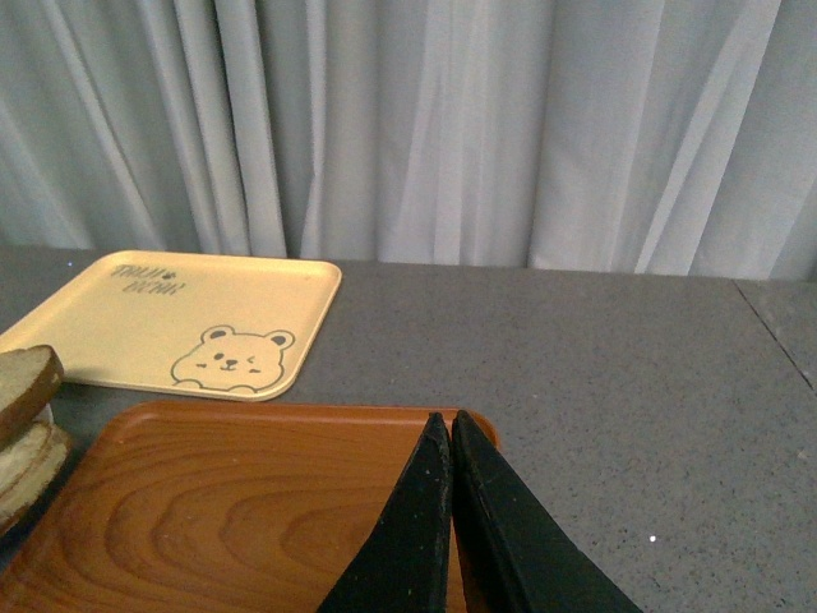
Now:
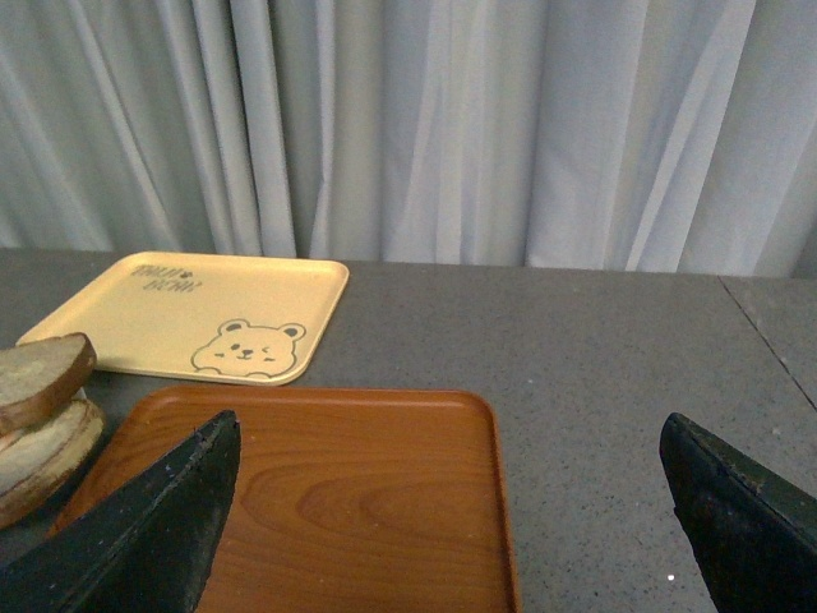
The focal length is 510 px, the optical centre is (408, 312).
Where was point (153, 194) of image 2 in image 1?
[134, 190]
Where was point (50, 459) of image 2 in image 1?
[3, 493]
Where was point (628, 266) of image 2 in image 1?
[637, 268]
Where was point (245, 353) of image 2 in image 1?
[229, 363]
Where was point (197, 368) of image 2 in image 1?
[176, 380]
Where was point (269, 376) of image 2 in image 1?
[254, 389]
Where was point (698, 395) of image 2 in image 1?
[716, 412]
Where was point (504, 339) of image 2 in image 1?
[507, 348]
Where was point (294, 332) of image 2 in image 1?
[282, 340]
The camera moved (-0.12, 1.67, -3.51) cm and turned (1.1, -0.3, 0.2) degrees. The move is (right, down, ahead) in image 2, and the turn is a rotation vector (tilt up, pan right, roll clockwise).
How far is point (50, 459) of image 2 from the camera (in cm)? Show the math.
Match in image 1: (3, 493)
Lens distortion: small
With the camera's turn undone = (3, 493) rotated by (-1.1, 0.3, -0.2) degrees = (5, 505)
Parallax in y = 505 − 459 = 46 px
Pixels from centre = 505 − 312 = 193 px
Depth = (focal length × move down − pixels from centre × move ahead) ÷ parallax = (510 × 1.67 − 193 × (-3.51)) ÷ 46 = (851.7 − (-677.43)) ÷ 46 = 1529.13 ÷ 46 = 33.2 cm
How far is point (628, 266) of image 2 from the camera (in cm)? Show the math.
Match in image 1: (637, 268)
Lens distortion: small
With the camera's turn undone = (637, 268) rotated by (-1.1, 0.3, -0.2) degrees = (640, 277)
Parallax in x = 640 − 628 = 12 px
Pixels from centre = 640 − 408 = 232 px
Depth = (focal length × move right − pixels from centre × move ahead) ÷ parallax = (510 × (-0.12) − 232 × (-3.51)) ÷ 12 = (-61.2 − (-814.32)) ÷ 12 = 753.12 ÷ 12 = 62.8 cm
